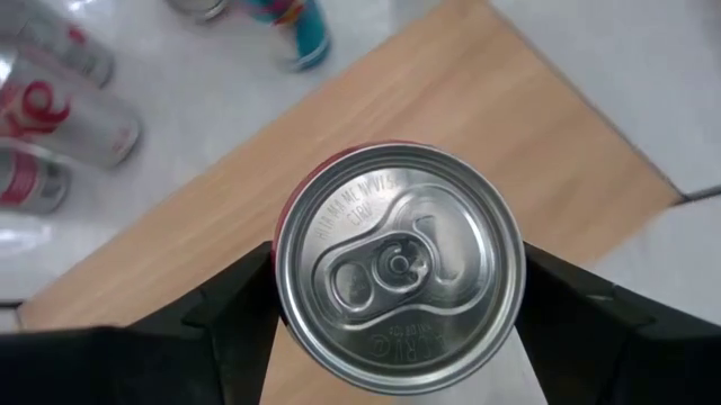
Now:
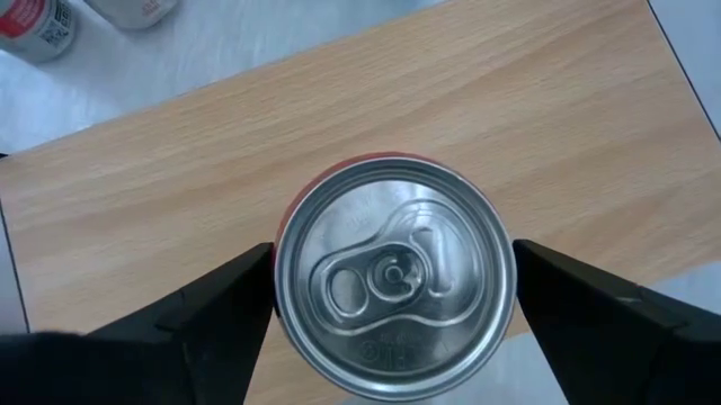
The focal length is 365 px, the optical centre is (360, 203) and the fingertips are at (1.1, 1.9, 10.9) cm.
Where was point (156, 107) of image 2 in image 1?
[140, 219]
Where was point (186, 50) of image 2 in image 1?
[154, 169]
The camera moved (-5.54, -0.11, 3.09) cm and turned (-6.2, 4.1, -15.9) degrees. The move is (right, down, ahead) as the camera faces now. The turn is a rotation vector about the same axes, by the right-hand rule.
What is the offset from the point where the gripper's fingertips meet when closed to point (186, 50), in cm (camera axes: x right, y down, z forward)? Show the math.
Match in image 1: (154, 169)
Lens distortion: small
Without the rotation = (154, 169) rotated by (6.2, -4.1, 15.9) degrees = (137, 63)
Disparity in x = 137 - 186 = -49 px
Pixels from centre = 137 - 360 = -223 px
Depth = (focal length · move right - pixels from centre · move ahead) / disparity = (365 · (-5.54) - (-223) · 3.09) / (-49) = (-2022.1 - (-689.07)) / (-49) = -1333.03 / (-49) = 27.2 cm
Right of the camera ≈ -13.1 cm
Down from the camera ≈ -11.5 cm
From the fingertips = (right, down, depth) - fingertips = (-13.1, -11.5, 27.2) - (1.1, 1.9, 10.9) = (-14.2, -13.4, 16.3) cm
Between the fingers? no
